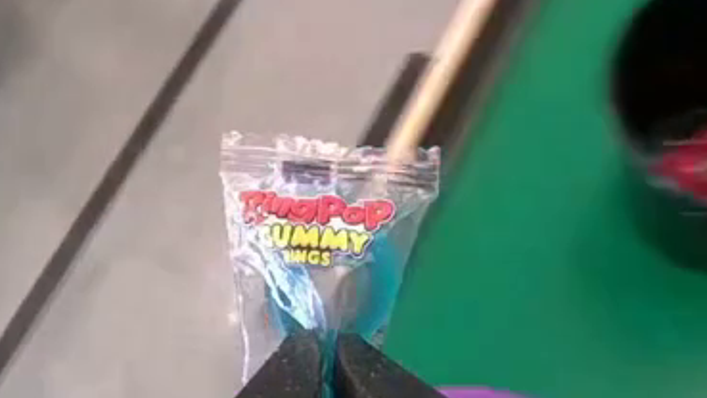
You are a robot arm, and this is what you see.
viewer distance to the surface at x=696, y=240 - 0.34 meters
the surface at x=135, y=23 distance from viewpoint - 1.92 meters
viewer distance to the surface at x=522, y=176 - 0.43 meters
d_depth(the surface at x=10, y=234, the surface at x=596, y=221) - 1.29 meters
